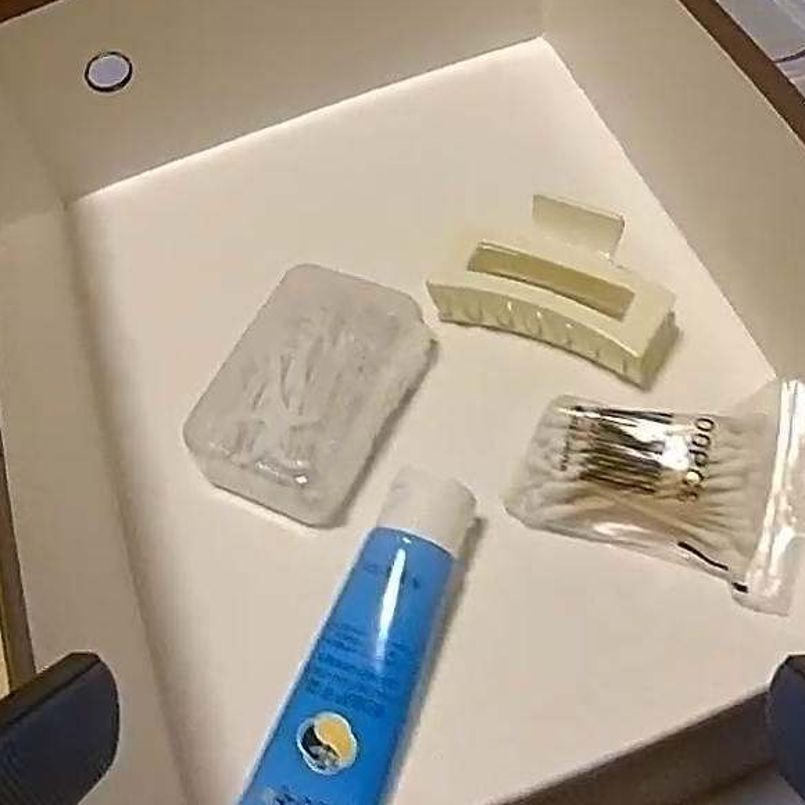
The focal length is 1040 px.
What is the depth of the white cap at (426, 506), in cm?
32.7
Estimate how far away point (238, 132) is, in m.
0.450
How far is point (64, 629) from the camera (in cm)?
25.1
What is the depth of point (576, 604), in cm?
32.7
